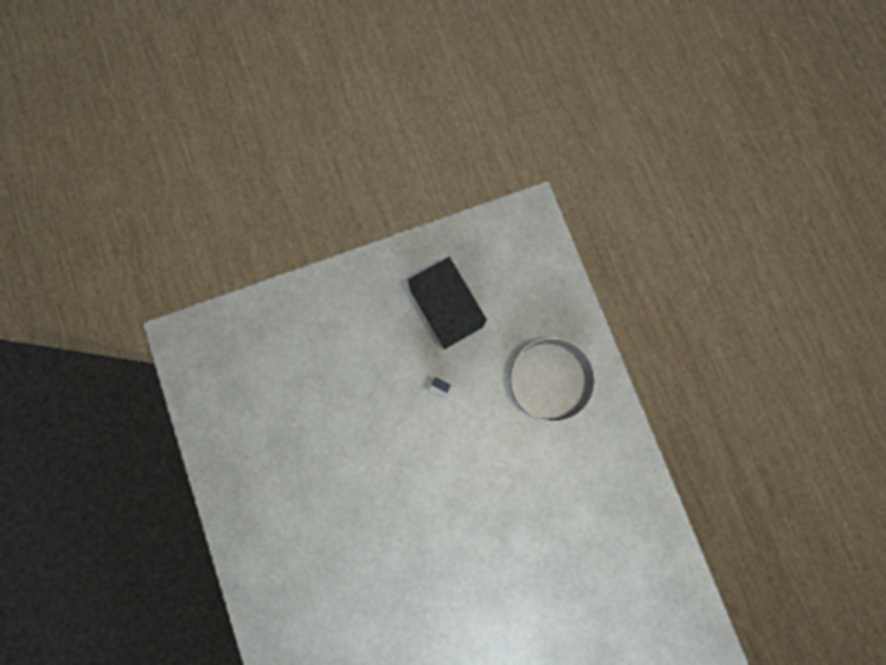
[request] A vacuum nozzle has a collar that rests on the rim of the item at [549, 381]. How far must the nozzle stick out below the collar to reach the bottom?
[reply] approximately 4.1 cm
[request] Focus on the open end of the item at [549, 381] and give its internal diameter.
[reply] approximately 11.2 cm
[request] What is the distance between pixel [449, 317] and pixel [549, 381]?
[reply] approximately 18.2 cm
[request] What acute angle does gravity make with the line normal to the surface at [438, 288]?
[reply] approximately 0°
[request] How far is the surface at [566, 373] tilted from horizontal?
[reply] approximately 0°
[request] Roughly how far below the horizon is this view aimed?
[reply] approximately 82°
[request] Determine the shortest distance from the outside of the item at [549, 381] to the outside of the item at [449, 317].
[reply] approximately 6.3 cm
